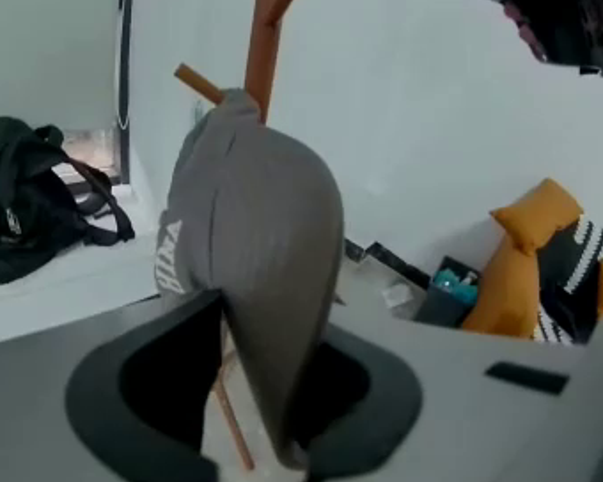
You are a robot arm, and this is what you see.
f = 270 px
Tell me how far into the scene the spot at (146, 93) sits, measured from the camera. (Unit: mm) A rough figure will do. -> 506 mm.
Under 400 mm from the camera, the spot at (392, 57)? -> No.
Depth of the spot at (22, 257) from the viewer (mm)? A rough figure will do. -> 354 mm.
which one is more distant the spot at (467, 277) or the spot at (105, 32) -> The spot at (467, 277).
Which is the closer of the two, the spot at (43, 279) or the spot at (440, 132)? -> The spot at (43, 279).
